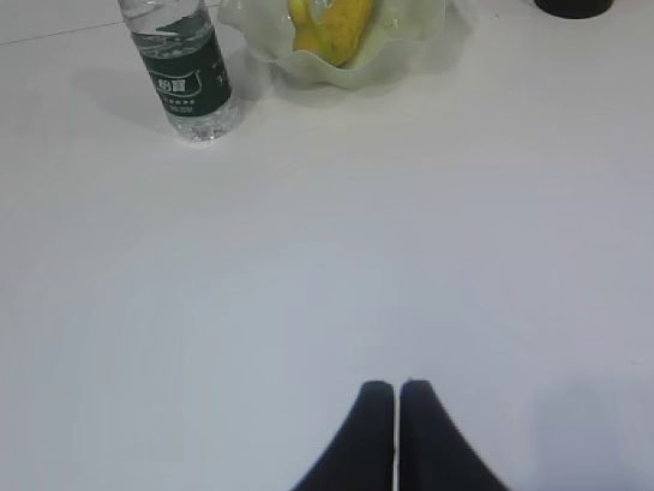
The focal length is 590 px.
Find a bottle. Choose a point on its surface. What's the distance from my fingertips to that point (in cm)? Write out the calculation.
Where the fingertips would meet: pixel (396, 423), depth ≈ 12.0 cm
Bottle: pixel (172, 30), depth ≈ 43.1 cm
Ahead = object depth − fingertip depth = 43.1 − 12.0 = 31.1 cm
Right of the fingertips ≈ -15.6 cm
Down from the fingertips ≈ -20.4 cm
Straight-line distance = √(ahead² + right² + down²) = √(31.1² + (-15.6)² + (-20.4)²) = 40.3 cm
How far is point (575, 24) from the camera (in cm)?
57.6
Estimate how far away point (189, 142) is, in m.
0.51
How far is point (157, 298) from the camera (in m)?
0.41
